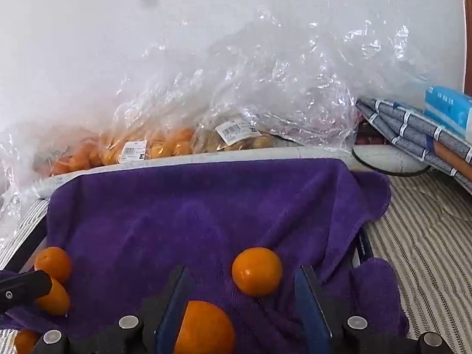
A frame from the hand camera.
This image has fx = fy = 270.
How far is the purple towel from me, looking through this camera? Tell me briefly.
Roughly 261 millimetres from the viewpoint.
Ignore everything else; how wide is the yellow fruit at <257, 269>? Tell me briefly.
Just about 33 millimetres.
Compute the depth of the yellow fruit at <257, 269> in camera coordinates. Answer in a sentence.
The depth is 165 millimetres.
